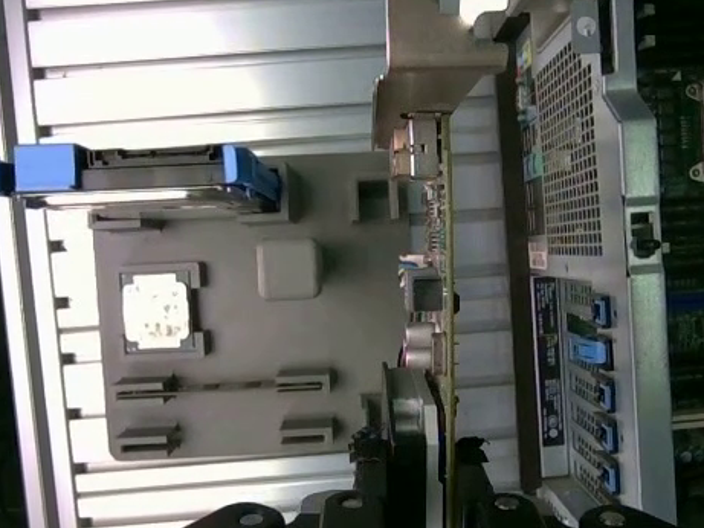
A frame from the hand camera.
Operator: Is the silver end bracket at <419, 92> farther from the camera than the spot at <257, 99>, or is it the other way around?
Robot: The spot at <257, 99>, it's more distant.
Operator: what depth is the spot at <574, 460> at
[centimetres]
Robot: Its depth is about 40.0 centimetres.
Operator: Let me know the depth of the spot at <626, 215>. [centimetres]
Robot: About 25.5 centimetres from the camera.
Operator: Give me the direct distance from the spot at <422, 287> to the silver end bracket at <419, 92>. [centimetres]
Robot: That's roughly 4.8 centimetres.
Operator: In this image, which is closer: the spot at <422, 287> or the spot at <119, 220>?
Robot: The spot at <422, 287> is closer.
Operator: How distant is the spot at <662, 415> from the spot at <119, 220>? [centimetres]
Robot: That's roughly 32.4 centimetres.
